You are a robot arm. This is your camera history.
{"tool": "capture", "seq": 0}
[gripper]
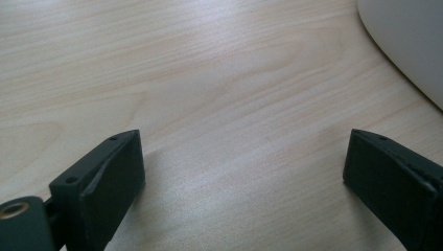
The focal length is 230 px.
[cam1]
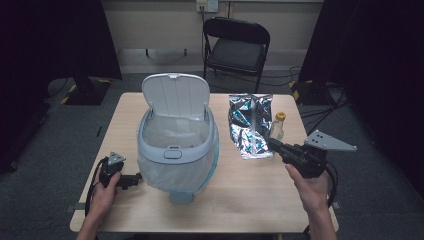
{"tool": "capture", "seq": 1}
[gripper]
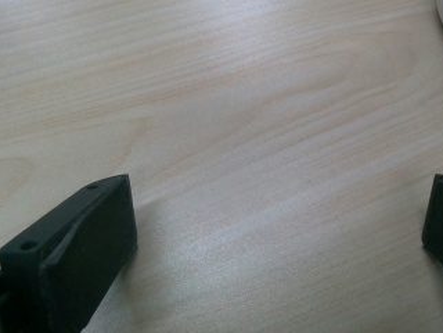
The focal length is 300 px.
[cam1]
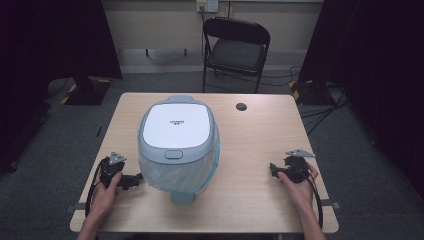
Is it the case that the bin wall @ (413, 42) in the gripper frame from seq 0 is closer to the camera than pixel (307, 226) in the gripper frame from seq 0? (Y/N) N
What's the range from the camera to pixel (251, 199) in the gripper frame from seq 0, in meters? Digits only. 0.104
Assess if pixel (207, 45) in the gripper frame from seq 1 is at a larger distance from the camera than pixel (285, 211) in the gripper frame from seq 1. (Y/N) Y
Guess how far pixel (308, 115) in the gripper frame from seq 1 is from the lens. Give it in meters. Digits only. 0.125
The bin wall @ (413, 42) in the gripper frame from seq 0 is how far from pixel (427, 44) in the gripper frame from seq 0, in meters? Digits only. 0.007
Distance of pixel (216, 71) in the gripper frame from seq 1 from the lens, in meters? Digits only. 0.139
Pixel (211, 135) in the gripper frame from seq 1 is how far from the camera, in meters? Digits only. 0.124
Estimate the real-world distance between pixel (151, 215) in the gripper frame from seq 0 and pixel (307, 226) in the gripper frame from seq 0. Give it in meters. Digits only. 0.069
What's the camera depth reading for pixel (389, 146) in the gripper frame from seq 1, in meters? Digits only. 0.116
